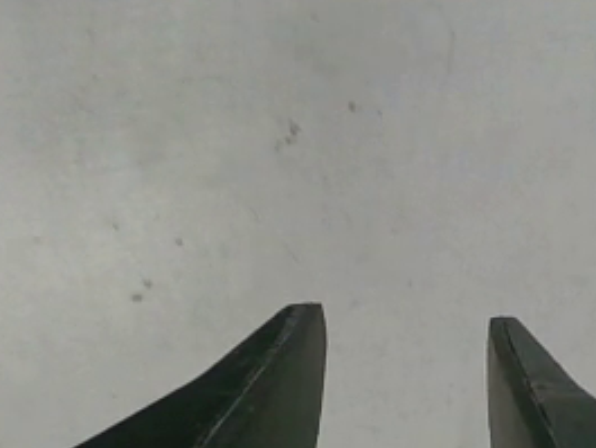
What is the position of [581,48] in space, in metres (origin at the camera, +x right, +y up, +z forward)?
(0.118, 0.073, 0.357)

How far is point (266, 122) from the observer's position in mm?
334

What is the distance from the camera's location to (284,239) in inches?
13.77

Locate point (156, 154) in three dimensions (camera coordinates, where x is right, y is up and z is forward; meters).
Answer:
(-0.050, 0.025, 0.328)

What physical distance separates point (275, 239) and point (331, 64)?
7.1 centimetres

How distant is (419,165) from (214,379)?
25.4 centimetres

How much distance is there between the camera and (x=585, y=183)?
376 millimetres

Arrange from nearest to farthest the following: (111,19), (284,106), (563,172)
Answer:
(111,19) < (284,106) < (563,172)

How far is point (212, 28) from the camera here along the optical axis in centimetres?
31.9

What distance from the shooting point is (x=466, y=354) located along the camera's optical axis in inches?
15.24

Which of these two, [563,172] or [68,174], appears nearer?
[68,174]

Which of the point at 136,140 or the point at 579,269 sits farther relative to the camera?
the point at 579,269

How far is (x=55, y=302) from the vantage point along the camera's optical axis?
0.34 m

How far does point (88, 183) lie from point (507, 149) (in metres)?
0.16

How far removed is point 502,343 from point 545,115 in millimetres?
255

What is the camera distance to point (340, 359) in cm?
37.2

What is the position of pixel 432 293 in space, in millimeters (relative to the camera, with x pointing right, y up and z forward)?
(58, -30, 373)

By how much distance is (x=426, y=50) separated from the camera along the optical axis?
1.117 ft

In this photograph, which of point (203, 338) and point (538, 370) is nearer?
point (538, 370)

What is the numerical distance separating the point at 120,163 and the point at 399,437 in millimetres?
171

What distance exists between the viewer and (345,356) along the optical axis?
37.2cm

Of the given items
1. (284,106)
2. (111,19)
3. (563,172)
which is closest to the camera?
(111,19)

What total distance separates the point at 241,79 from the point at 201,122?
2.1cm
